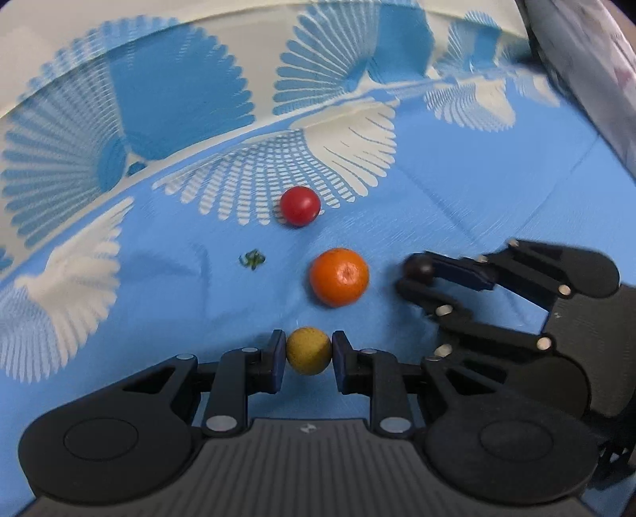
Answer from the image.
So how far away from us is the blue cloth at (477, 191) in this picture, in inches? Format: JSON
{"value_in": 10.2}
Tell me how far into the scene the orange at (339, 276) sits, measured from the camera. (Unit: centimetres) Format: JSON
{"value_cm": 19.0}
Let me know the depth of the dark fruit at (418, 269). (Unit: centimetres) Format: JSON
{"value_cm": 19.1}
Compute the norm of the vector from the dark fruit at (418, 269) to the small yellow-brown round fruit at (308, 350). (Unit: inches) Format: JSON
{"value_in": 4.1}
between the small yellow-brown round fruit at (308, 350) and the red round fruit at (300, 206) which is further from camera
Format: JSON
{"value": "red round fruit"}
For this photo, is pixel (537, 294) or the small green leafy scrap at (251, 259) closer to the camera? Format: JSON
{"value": "pixel (537, 294)"}
